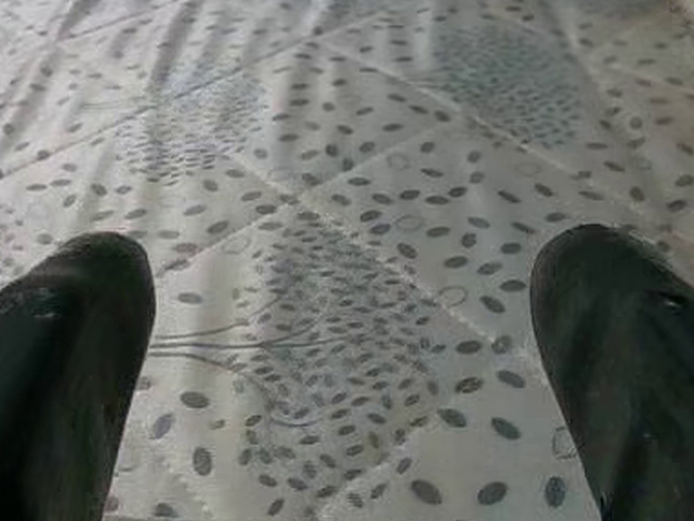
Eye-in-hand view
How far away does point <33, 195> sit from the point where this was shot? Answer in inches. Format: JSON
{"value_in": 11.8}

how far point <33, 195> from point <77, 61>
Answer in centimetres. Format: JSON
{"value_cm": 11.7}

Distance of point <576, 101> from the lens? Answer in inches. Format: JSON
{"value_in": 13.6}

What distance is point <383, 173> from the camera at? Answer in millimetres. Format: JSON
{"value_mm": 304}

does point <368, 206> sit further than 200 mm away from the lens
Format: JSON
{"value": true}

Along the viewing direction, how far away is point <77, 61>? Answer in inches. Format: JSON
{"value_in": 15.1}

